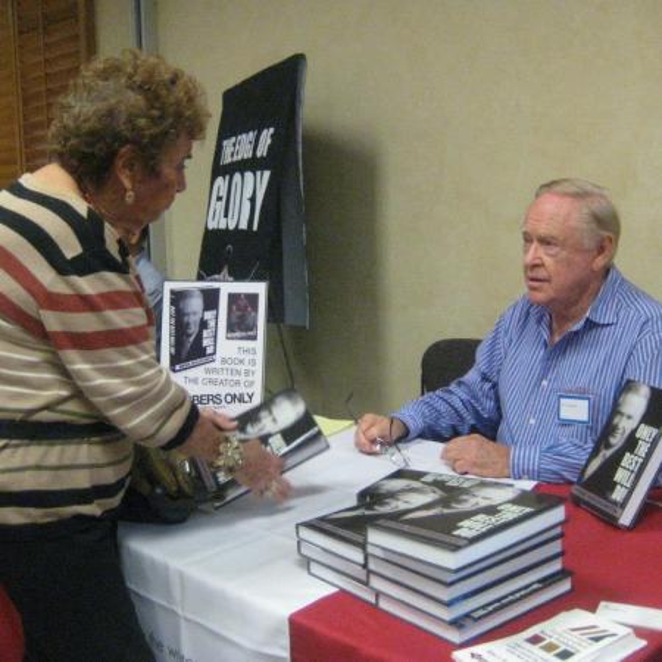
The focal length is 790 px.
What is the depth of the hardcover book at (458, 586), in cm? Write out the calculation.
Edge pixels: (367, 566), (563, 552)
True size ≈ 26.0 cm
Size in pixels = sqrt((563 - 367)^2 + (566 - 552)^2) = 196 px
Depth = focal length * true size / size in pixels = 790 * 26.0 / 196 = 104.8 cm
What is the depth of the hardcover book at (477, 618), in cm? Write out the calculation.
Edge pixels: (377, 606), (571, 580)
True size ≈ 26.0 cm
Size in pixels = sqrt((571 - 377)^2 + (606 - 580)^2) = 196 px
Depth = focal length * true size / size in pixels = 790 * 26.0 / 196 = 104.8 cm
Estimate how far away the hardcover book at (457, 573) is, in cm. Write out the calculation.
Edge pixels: (368, 554), (563, 534)
True size ≈ 26.1 cm
Size in pixels = sqrt((563 - 368)^2 + (554 - 534)^2) = 196 px
Depth = focal length * true size / size in pixels = 790 * 26.1 / 196 = 105.2 cm
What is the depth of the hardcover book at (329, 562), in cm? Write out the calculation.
Edge pixels: (297, 546), (367, 576)
True size ≈ 11.4 cm
Size in pixels = sqrt((367 - 297)^2 + (576 - 546)^2) = 76 px
Depth = focal length * true size / size in pixels = 790 * 11.4 / 76 = 118.5 cm
